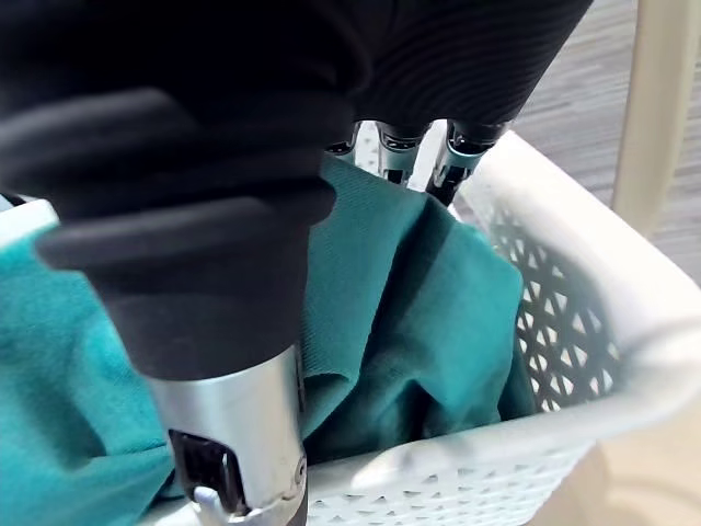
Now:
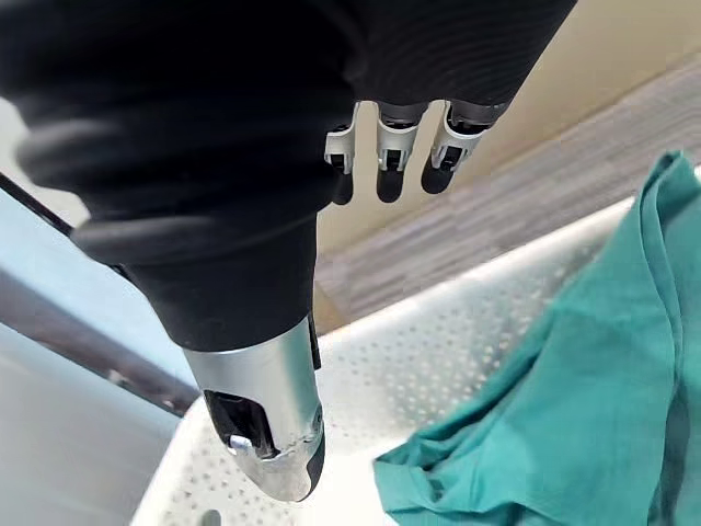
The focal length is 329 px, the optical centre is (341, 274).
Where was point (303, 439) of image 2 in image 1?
on the gripper
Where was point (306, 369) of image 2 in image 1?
on the gripper
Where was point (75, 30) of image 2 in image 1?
on the gripper
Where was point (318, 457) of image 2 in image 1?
on the gripper
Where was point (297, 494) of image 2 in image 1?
out of view
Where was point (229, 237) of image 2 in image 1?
on the gripper
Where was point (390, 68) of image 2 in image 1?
on the gripper
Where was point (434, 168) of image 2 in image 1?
on the gripper
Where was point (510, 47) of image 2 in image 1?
on the gripper
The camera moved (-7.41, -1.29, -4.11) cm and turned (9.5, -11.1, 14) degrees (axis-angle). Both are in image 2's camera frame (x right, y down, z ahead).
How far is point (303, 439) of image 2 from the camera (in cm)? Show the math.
Match in image 1: it moves with the camera, so can't triangulate
Depth ~ 7.4 cm
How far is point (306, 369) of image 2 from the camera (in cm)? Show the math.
Match in image 1: it moves with the camera, so can't triangulate
Depth ~ 6.8 cm
